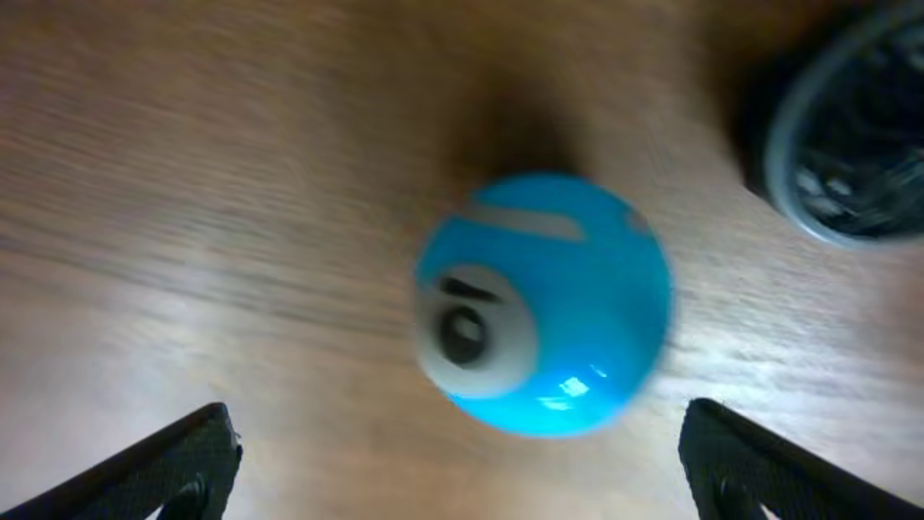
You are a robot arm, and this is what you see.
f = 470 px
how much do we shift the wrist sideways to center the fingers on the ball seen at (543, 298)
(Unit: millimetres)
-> right: 16 mm
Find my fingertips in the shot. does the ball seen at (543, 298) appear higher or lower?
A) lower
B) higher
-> B)
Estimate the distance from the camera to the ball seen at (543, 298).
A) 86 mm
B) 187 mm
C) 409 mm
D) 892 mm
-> A)
